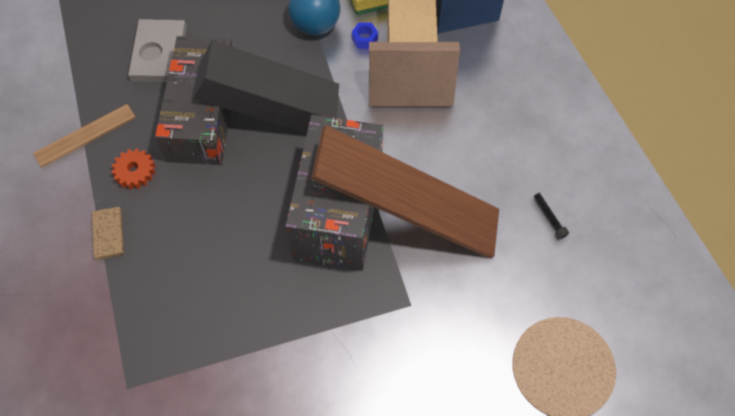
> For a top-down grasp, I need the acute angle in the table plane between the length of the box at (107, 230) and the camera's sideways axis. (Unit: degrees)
79
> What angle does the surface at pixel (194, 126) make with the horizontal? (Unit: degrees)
0
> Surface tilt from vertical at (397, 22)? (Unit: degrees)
90
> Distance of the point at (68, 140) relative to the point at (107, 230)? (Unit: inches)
4.6
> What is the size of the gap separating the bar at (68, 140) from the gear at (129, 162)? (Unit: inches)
1.4
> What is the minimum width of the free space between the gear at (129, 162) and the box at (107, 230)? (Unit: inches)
0.9
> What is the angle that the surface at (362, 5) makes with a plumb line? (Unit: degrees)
1
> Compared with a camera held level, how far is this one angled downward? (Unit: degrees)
64
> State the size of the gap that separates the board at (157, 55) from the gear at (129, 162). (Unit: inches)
3.5
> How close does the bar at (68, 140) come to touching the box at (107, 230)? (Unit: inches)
3.1
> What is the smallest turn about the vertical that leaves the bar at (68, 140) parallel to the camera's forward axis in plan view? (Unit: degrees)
56
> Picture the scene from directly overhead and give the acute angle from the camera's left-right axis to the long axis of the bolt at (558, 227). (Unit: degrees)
64
